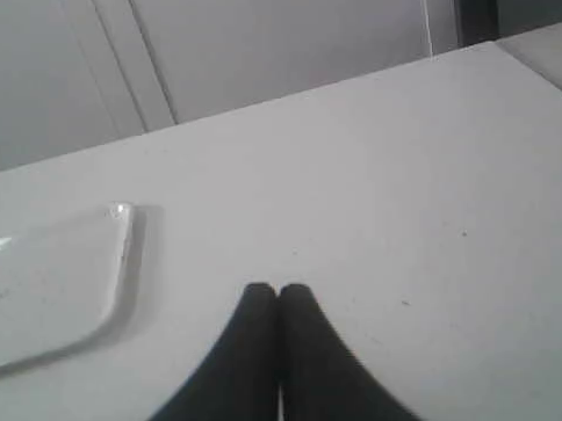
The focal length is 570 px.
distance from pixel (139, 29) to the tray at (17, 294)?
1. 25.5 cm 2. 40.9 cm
2

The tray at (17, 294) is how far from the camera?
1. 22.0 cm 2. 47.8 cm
2

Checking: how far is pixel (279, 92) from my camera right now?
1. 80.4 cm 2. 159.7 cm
1

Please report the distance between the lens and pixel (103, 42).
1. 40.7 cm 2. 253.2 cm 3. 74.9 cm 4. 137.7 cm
3

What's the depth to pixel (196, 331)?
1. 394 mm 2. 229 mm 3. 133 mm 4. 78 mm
1

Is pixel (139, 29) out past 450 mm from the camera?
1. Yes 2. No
1

